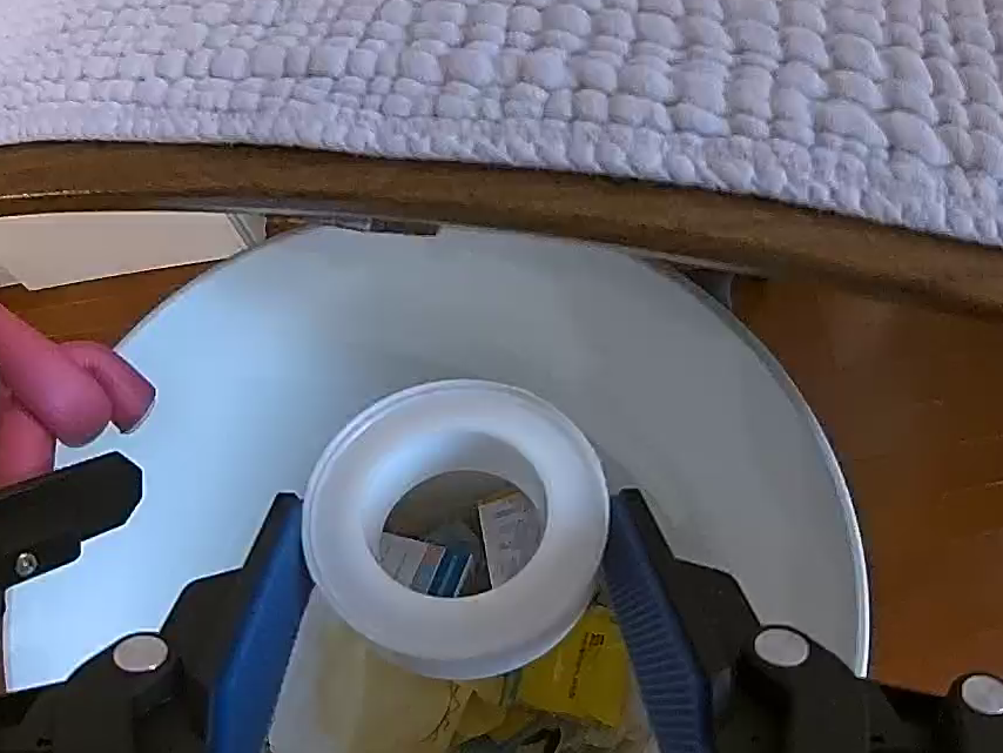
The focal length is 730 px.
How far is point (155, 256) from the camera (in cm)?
118.6
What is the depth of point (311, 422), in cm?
32.1
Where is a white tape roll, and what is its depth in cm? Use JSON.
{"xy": [441, 428], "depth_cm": 13.3}
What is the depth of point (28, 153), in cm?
22.0
